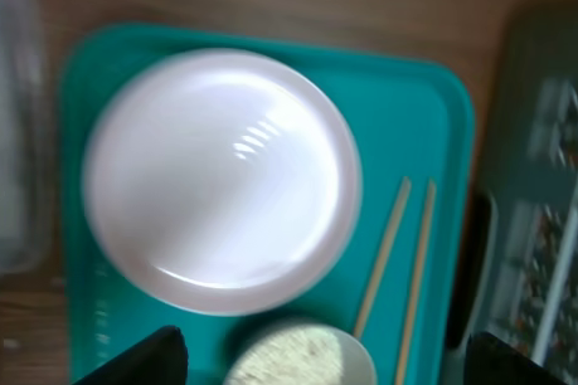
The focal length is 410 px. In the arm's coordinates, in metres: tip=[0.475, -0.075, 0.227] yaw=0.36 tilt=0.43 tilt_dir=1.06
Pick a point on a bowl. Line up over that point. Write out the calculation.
Bowl: at (221, 170)
Where the gripper would land: (225, 194)
Gap right in the image ≈ -0.003 m
Gap up in the image ≈ 0.018 m
Image right, in the arm's axes = (cos(yaw), sin(yaw)) = (cos(0.36), sin(0.36)) = (0.936, 0.352)
Image up, in the arm's axes = (-sin(yaw), cos(yaw)) = (-0.352, 0.936)
Move = gap right × image right + gap up × image up = -0.003 × (0.936, 0.352) + 0.018 × (-0.352, 0.936) = (-0.009, 0.016) m
New position = tip + move = (0.475, -0.075) + (-0.009, 0.016) = (0.466, -0.059) m
Distance to move = √((-0.009)² + 0.016²) = 0.018 m
Lined up before moving (within 0.02 m)? 0.018 < 0.02, so yes
